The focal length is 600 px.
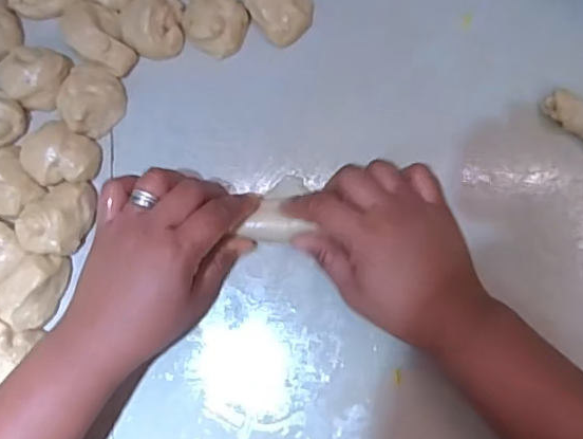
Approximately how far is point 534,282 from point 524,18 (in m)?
0.190

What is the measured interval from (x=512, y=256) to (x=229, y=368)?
213 mm

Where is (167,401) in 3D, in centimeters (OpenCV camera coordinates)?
(-8.3, 12.2, 40.8)

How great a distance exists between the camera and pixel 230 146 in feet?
1.416

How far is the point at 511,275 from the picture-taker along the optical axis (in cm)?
41.8

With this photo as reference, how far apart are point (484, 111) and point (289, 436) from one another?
26.3 cm

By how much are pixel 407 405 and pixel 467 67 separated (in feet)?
0.791

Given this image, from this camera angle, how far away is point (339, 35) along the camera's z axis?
0.432 m

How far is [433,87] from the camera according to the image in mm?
428

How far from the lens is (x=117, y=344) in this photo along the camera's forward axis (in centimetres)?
36.0

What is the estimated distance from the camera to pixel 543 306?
0.417 metres

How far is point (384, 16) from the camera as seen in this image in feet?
1.417

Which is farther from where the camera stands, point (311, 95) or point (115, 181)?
point (311, 95)

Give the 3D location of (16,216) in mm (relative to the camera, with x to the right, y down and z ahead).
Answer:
(-189, -3, 418)

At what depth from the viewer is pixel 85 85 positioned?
420mm

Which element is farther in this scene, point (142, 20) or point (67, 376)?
point (142, 20)

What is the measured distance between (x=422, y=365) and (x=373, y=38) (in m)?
0.234

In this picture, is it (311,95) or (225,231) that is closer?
(225,231)

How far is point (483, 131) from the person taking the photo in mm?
421

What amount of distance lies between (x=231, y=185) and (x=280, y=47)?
10.6 centimetres

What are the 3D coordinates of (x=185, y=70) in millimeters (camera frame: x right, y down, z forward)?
(-78, -110, 438)
